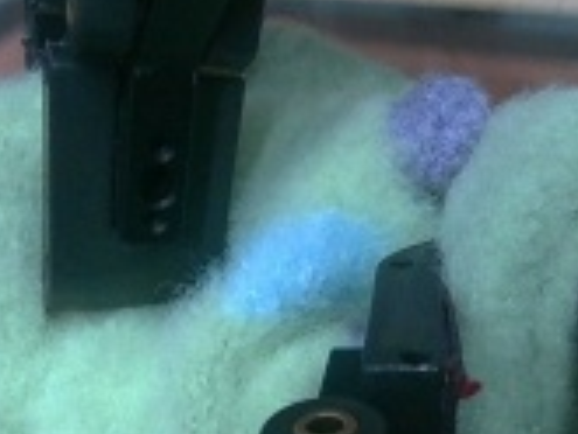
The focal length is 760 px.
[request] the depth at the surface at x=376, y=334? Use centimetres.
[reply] 7.9 centimetres
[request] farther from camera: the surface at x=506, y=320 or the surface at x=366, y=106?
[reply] The surface at x=366, y=106
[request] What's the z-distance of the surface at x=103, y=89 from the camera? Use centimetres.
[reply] 8.9 centimetres
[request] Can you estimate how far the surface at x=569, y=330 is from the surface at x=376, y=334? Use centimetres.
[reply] 2.4 centimetres
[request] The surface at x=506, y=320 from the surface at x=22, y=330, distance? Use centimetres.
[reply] 5.9 centimetres
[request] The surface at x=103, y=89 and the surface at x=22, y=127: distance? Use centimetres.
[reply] 1.6 centimetres
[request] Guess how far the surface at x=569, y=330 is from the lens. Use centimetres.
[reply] 8.4 centimetres
